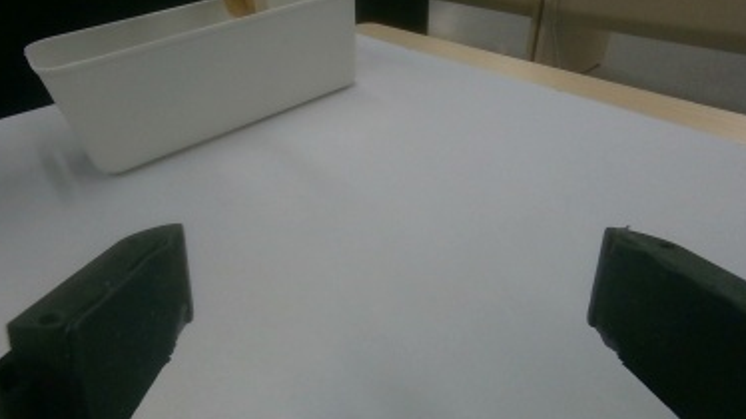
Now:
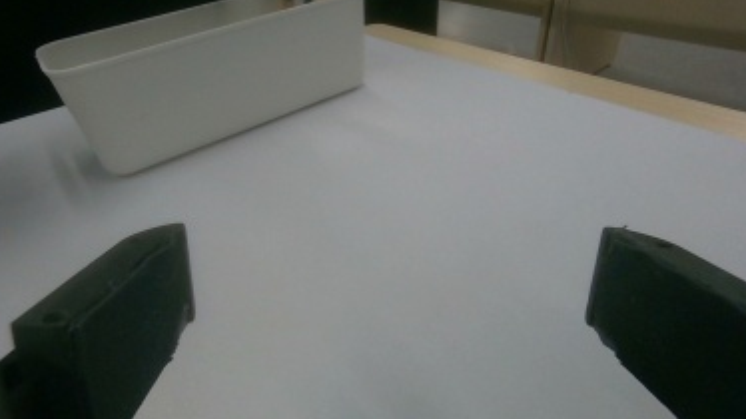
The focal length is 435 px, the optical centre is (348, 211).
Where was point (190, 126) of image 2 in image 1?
[182, 124]
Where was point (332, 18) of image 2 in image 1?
[325, 17]
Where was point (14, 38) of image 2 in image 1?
[2, 35]
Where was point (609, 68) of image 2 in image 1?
[598, 68]
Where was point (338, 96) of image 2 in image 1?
[331, 95]
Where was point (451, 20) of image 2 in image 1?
[442, 20]
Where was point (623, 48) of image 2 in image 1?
[612, 48]
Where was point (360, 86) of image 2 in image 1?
[352, 85]
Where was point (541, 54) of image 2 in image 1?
[532, 54]
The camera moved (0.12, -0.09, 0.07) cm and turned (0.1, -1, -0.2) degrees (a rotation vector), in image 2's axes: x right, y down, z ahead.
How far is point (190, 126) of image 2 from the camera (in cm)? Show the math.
Match in image 1: (182, 124)
Lens distortion: small
With the camera's turn undone = (182, 124) rotated by (-0.1, 1, 0.2) degrees = (191, 125)
Disparity in x = 191 − 190 = 1 px, too small to triangulate
Estimated depth ≈ 36.5 cm
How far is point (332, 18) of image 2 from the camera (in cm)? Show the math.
Match in image 1: (325, 17)
Lens distortion: small
With the camera's turn undone = (325, 17) rotated by (-0.1, 1, 0.2) degrees = (333, 18)
Disparity in x = 333 − 332 = 1 px, too small to triangulate
Estimated depth ≈ 38.8 cm
